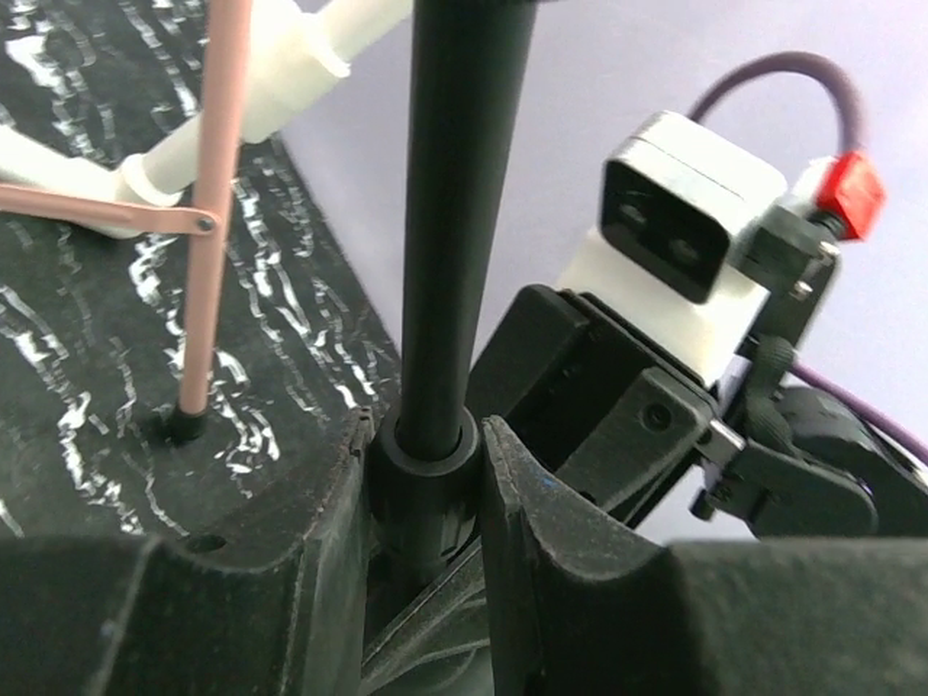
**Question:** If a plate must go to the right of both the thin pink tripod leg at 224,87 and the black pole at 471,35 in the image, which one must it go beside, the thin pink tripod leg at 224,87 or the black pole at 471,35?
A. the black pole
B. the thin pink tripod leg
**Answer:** A.

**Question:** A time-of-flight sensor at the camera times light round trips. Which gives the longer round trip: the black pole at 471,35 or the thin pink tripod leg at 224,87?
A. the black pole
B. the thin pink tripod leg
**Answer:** B.

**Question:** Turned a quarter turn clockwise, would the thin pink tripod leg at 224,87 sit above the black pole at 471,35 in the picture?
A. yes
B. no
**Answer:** A.

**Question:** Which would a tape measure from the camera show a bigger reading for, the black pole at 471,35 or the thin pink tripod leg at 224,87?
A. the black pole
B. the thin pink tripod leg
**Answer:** B.

